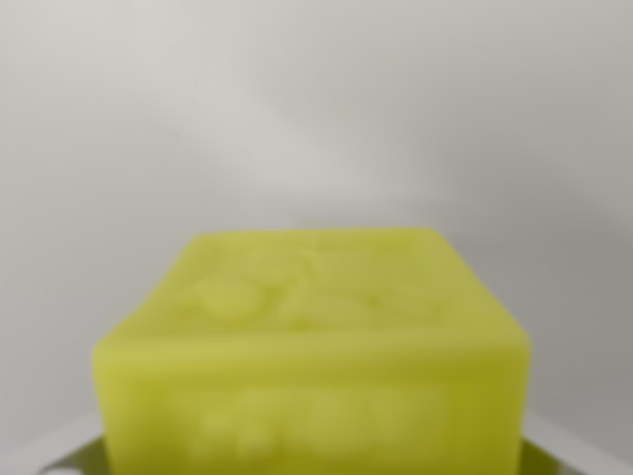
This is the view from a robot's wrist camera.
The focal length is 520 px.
depth from camera for point (44, 78) -> 15.1 centimeters.
distance camera point (112, 14) -> 14.6 centimeters.
If I'm looking through this camera, how far away is point (38, 246)? -> 16.6 centimeters.
Length of the straight line joining point (44, 49) and point (529, 46)? -> 13.6 centimeters.
How far away does point (53, 46) sit from the point where this was shot? -> 14.9 centimeters.
Please compute the straight-line distance between point (53, 46) and point (38, 246). -> 6.0 centimeters.
Quick check: how far is point (112, 14) from point (44, 78)? -> 2.7 centimeters.
